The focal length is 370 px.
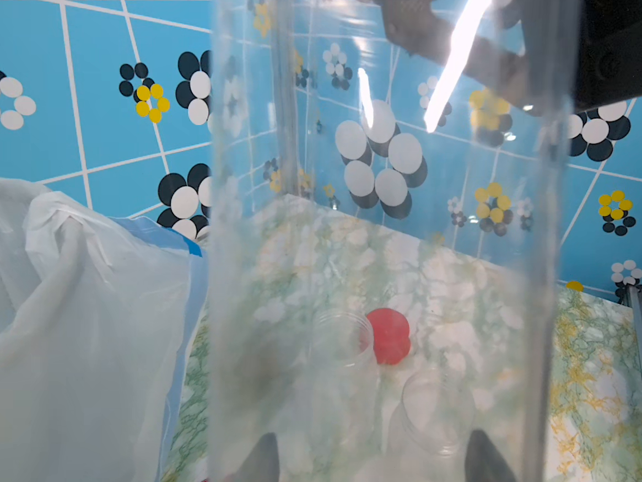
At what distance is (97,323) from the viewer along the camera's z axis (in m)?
0.18

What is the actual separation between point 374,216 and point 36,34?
0.52 metres

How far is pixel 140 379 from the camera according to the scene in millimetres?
194

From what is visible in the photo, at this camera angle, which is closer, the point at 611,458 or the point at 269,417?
the point at 269,417

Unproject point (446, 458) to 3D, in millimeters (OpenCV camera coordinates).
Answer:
(29, 47, 83)

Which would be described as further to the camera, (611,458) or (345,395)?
(611,458)

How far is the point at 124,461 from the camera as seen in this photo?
178 millimetres

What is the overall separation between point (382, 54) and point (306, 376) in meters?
0.10

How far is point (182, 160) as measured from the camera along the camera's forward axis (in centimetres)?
66.8

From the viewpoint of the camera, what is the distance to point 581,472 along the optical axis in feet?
1.14

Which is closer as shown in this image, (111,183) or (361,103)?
(361,103)

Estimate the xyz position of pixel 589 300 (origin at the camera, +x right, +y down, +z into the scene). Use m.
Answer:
(0.439, 0.091, 0.553)

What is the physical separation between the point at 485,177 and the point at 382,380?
0.08m

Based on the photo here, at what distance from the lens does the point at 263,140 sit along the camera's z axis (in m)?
0.14

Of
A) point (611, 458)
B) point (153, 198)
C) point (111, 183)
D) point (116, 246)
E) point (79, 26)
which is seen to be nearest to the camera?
point (116, 246)

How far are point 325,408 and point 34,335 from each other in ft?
0.36

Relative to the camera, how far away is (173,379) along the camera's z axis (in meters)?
0.20

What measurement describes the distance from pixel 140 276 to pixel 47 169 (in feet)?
1.31

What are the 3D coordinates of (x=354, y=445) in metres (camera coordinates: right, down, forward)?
(0.009, 0.049, 0.094)

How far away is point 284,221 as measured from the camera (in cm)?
14.0

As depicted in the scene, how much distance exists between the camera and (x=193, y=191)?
70.8 cm

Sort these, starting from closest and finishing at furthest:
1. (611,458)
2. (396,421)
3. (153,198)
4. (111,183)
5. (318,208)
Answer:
(396,421) < (318,208) < (611,458) < (111,183) < (153,198)

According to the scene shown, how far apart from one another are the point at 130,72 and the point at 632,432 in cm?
77.0
